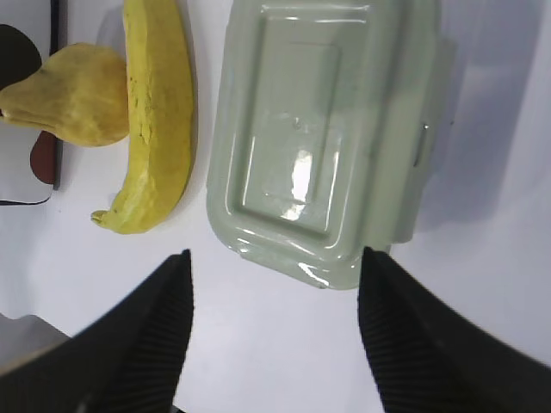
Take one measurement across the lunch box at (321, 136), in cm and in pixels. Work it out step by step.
Physical span ~ 11.6 cm
Edges: (215, 123), (440, 151)
Span in pixels = sqrt((440 - 215)**2 + (151 - 123)**2) = 227 px
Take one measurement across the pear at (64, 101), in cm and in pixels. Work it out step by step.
Physical span ~ 6.4 cm
Edges: (64, 47), (64, 140)
Span in pixels = 140 - 47 = 93 px
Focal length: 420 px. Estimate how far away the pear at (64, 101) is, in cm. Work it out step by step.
Distance = focal length * physical span / span in pixels = 420 * 6.4 / 93 = 28.9 cm
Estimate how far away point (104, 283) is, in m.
0.373
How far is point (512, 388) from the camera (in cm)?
6.0
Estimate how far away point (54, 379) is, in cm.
6.4
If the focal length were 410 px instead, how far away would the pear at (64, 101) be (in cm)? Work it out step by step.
Distance = focal length * physical span / span in pixels = 410 * 6.4 / 93 = 28.2 cm
